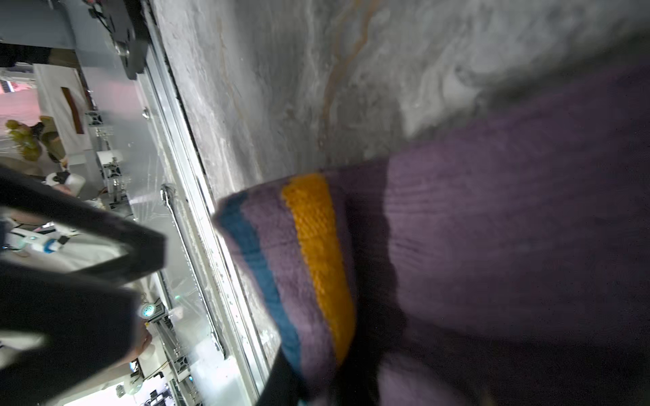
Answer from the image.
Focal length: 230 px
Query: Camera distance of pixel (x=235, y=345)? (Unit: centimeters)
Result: 22.2 centimeters.
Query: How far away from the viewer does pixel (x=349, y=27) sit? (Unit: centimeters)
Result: 6.4 centimeters.
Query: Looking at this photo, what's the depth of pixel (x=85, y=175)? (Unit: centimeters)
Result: 72.1 centimeters.
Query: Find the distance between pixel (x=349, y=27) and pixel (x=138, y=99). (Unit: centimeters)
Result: 26.3 centimeters.
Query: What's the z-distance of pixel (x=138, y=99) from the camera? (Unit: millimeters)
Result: 236 millimeters.
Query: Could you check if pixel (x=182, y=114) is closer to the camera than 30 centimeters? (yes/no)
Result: Yes.
